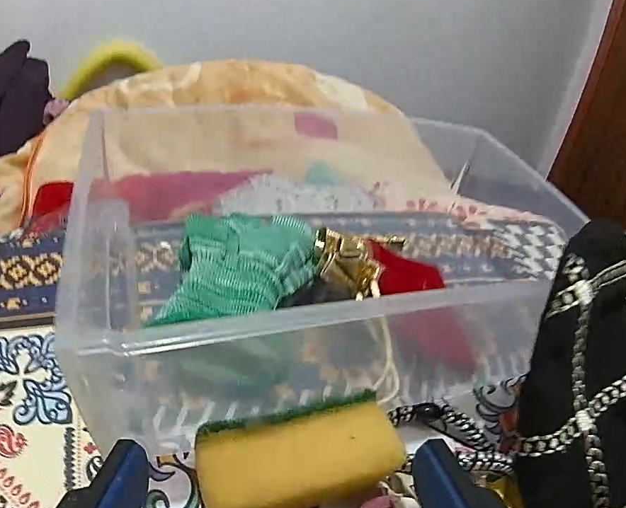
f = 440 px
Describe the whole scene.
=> A clear plastic bin with green, red and gold items inside sits on patterned fabric. A sponge is in front of it between two dark gripper tips, and a black item with a chain-like pattern is at the right. Behind are a heap of pale orange fabric and a plain grey wall.
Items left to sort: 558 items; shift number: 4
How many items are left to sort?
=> There are 558 items left to sort.
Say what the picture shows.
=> A gripper is at a sponge in front of a clear plastic bin holding a few colourful items.
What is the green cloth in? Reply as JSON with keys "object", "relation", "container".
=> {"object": "green cloth", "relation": "in", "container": "clear plastic bin"}
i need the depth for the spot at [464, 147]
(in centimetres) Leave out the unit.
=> 29.6
